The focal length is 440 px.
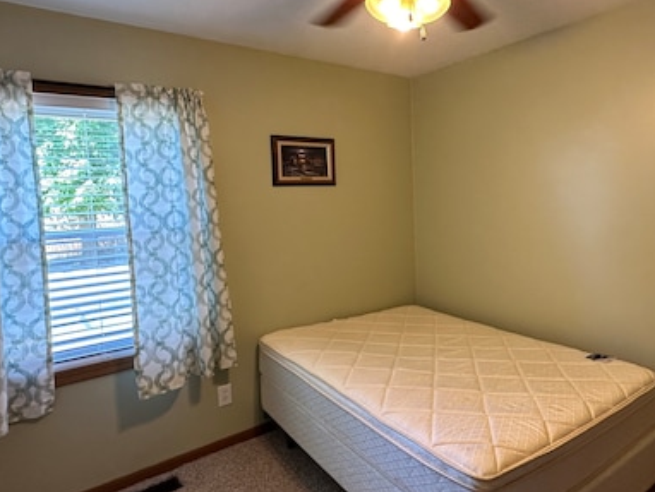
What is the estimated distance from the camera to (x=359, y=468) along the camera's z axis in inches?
71.7

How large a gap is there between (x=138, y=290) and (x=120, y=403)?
0.58 m

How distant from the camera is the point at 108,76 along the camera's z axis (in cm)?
230

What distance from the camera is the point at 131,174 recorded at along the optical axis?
90.9 inches

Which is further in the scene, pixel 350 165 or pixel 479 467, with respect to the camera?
pixel 350 165

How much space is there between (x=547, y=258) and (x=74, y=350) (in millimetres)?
2510

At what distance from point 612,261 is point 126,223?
248 centimetres

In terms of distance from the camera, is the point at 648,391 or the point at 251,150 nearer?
the point at 648,391

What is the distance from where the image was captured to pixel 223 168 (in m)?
2.60

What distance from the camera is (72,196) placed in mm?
2292

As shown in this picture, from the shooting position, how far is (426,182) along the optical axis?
3.21 meters

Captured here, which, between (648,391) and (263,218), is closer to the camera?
(648,391)

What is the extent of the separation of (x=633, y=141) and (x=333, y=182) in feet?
5.83

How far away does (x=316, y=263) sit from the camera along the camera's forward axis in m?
2.95

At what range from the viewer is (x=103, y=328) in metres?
2.40

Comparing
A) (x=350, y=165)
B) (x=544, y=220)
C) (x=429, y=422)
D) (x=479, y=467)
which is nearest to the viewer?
(x=479, y=467)

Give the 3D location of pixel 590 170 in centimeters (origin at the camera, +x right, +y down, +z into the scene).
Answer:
(141, -40, 213)

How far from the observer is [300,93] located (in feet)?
9.18

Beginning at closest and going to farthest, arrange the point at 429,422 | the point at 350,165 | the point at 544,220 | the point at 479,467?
the point at 479,467, the point at 429,422, the point at 544,220, the point at 350,165

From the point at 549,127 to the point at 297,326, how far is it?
1.94m

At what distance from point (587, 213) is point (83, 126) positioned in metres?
2.60

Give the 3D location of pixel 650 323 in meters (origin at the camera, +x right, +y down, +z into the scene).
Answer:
(1.60, 0.38, 1.96)

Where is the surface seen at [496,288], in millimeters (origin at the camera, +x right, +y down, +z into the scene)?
(1118, 276, 2744)
